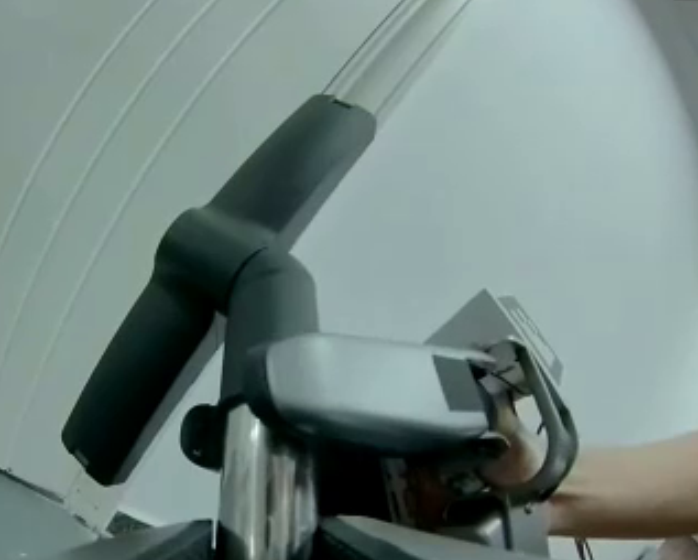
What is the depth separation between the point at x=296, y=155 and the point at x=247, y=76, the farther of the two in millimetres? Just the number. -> 326
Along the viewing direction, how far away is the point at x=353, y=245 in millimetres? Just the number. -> 611
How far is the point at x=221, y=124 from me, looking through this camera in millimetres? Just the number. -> 500
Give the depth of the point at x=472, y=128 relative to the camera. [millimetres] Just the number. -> 677
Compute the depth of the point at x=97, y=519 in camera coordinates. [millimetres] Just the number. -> 453
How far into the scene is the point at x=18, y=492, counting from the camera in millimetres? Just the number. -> 374
